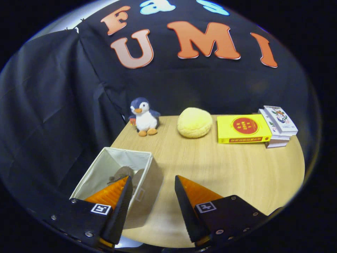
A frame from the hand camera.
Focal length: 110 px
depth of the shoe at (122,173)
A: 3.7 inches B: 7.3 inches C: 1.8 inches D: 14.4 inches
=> D
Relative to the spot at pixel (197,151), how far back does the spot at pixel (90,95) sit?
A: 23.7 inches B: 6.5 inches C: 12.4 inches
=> C
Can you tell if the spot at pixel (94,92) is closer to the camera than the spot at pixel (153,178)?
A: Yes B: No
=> B
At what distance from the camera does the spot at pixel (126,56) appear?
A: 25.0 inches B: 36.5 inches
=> A
